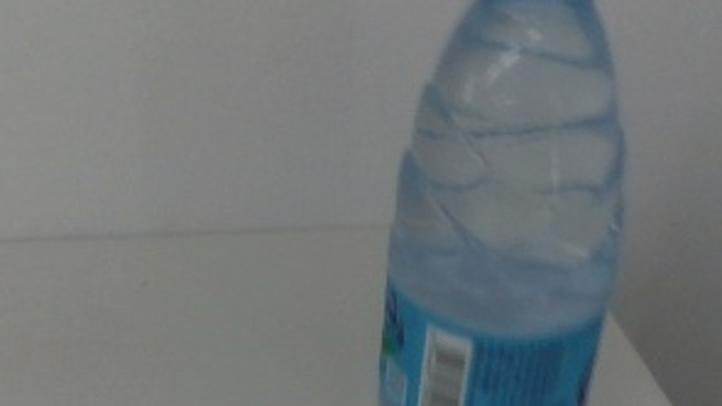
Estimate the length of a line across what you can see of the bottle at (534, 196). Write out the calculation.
Physical span ≈ 5.9 cm
Opposite edges: (400, 179), (621, 207)
Span in pixels = √((621 − 400)² + (207 − 179)²) = 223 px
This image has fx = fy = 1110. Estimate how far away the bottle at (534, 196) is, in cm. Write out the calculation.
Distance = focal length × physical span / span in pixels = 1110 × 5.9 / 223 = 29.4 cm
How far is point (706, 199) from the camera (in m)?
0.497
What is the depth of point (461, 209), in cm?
28.3
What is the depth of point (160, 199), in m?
0.450
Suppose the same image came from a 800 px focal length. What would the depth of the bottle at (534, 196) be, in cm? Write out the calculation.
Distance = focal length × physical span / span in pixels = 800 × 5.9 / 223 = 21.2 cm
